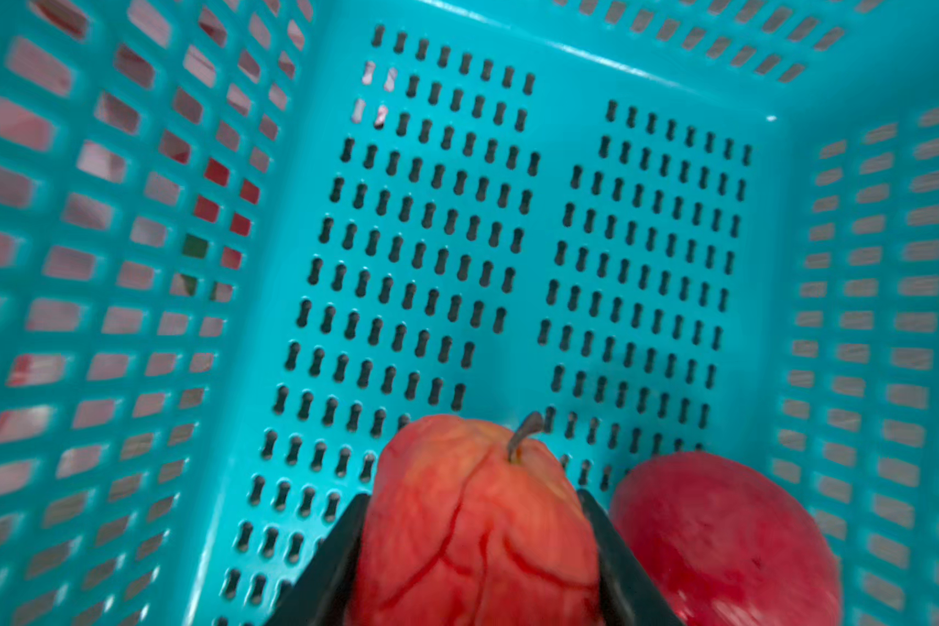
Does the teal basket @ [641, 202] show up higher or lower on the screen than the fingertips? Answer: higher
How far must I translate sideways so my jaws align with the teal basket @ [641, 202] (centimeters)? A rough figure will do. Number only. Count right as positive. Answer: 7
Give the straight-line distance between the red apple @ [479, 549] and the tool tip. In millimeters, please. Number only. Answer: 32
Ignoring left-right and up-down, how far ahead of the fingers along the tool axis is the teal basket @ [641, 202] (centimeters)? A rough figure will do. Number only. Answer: 9
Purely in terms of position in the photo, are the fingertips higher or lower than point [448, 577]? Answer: higher
